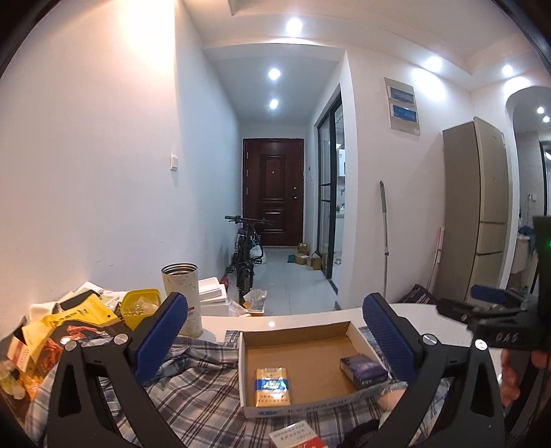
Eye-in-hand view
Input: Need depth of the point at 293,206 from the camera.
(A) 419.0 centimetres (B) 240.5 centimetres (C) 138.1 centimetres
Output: (A) 419.0 centimetres
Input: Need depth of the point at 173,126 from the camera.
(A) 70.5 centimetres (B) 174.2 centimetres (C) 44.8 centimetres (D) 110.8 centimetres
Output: (D) 110.8 centimetres
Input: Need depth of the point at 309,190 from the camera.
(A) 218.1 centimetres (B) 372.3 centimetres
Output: (B) 372.3 centimetres
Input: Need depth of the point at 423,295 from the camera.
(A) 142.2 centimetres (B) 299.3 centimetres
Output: (A) 142.2 centimetres
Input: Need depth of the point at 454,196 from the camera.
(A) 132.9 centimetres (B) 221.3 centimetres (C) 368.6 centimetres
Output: (A) 132.9 centimetres
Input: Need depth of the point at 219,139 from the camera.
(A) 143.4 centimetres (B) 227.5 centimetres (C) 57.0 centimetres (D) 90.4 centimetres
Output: (B) 227.5 centimetres
